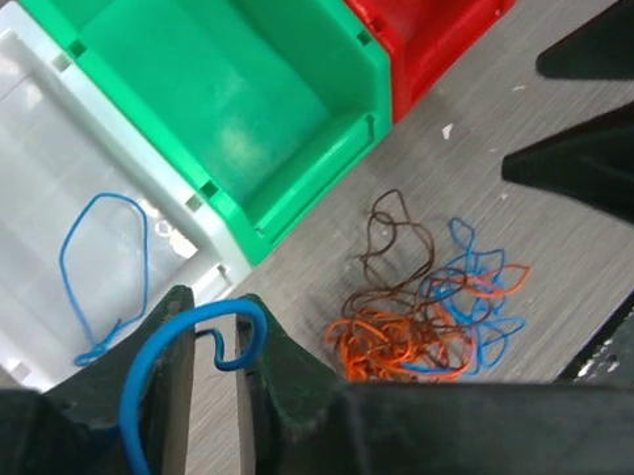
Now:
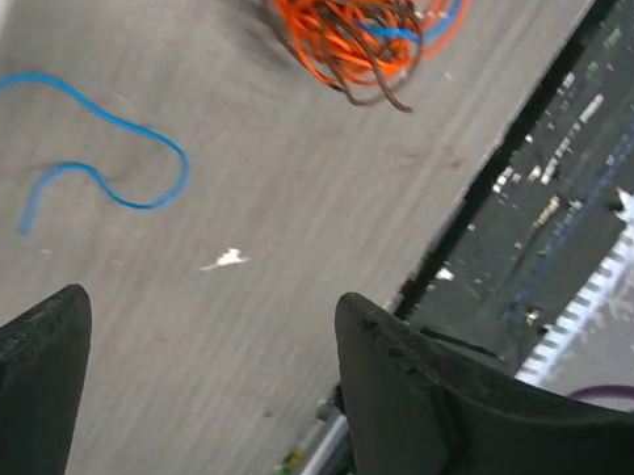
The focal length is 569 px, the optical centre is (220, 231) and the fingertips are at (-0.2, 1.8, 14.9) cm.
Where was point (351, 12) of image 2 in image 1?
[383, 372]
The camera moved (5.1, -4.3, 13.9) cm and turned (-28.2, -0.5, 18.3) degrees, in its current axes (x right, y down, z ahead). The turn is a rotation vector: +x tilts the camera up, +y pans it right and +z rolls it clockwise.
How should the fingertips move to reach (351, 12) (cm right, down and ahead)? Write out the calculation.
In image 1: (383, 372)
Lens distortion: small
Without the rotation = (383, 372) rotated by (28.2, 0.5, -18.3) degrees = (383, 29)
Parallax in x = 383 - 351 = 32 px
Pixels from centre = 383 - 220 = 163 px
Depth = (focal length * move right - pixels from centre * move ahead) / parallax = (569 * 5.1 - 163 * 13.9) / 32 = (2901.9 - 2265.7) / 32 = 636.2 / 32 = 19.9 cm
Right of the camera = (x - centre x) * depth / focal length = (351 - 220) * 19.9 / 569 = 4.6 cm
Down from the camera = (y - centre y) * depth / focal length = (12 - 231) * 19.9 / 569 = -7.7 cm
Offset = (right, down, depth) - fingertips = (4.6, -7.7, 19.9) - (-0.2, 1.8, 14.9) = (4.8, -9.5, 5.0) cm
Between the fingers? no
